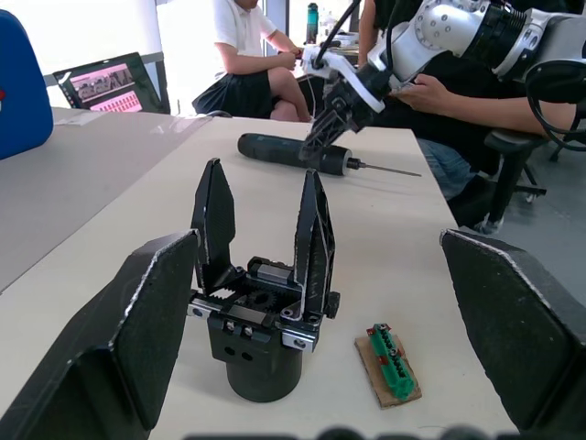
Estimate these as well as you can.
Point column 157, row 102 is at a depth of 116.7 centimeters.
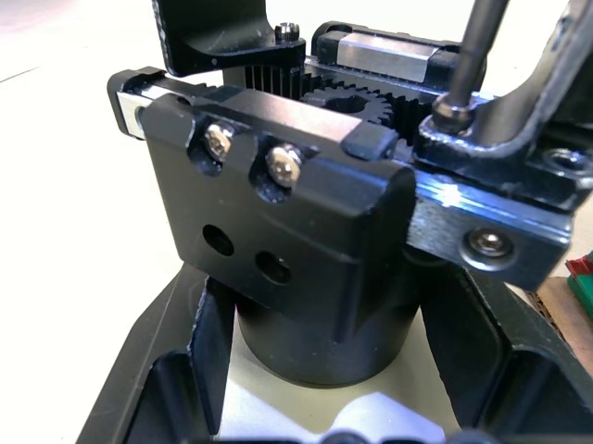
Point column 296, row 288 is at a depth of 5.3 centimeters.
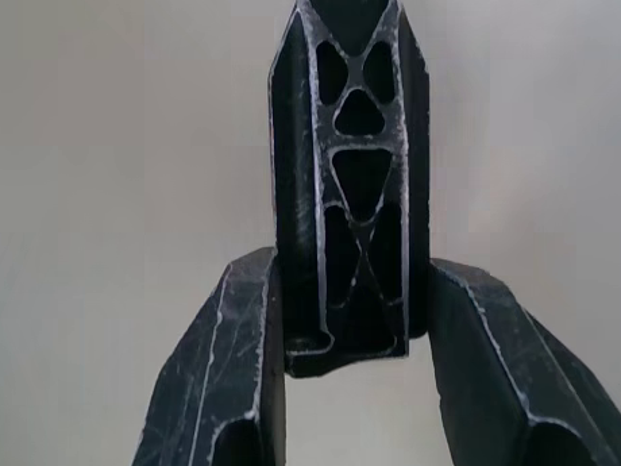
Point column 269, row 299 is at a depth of 7.6 centimeters.
